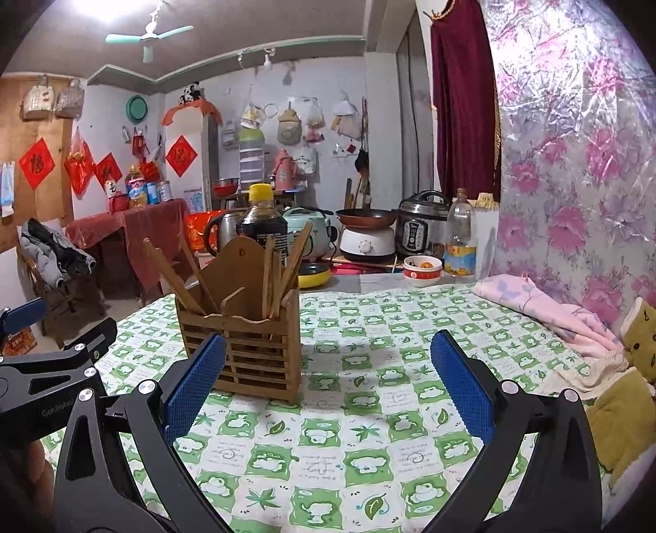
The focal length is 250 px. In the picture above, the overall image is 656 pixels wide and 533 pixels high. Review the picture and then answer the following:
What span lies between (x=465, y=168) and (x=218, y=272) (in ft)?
3.243

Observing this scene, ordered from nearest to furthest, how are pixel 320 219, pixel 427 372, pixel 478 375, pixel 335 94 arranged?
pixel 478 375, pixel 427 372, pixel 320 219, pixel 335 94

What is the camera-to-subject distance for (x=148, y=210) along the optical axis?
4.833 ft

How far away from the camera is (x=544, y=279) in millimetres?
459

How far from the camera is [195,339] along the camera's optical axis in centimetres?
27.1

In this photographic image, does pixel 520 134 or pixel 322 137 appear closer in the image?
pixel 520 134

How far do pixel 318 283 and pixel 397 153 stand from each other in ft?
6.135

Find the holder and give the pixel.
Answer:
(242, 328)

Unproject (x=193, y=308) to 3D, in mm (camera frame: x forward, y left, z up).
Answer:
(265, 160, -55)

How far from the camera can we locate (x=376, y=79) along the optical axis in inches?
74.64

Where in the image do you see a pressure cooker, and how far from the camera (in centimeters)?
[422, 226], 90.2 centimeters

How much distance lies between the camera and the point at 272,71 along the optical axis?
2087 millimetres

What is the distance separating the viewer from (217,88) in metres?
2.164

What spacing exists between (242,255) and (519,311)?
22.23 inches

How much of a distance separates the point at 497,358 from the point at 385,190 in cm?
211.2

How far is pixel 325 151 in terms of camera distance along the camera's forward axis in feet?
7.692

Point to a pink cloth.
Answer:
(545, 306)

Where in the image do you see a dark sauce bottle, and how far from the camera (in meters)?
(263, 226), 0.318 meters

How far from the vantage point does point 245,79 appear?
2.126 metres

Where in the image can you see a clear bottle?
(461, 242)

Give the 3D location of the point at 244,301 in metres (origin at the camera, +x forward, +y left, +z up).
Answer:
(0.305, 0.107, -0.050)
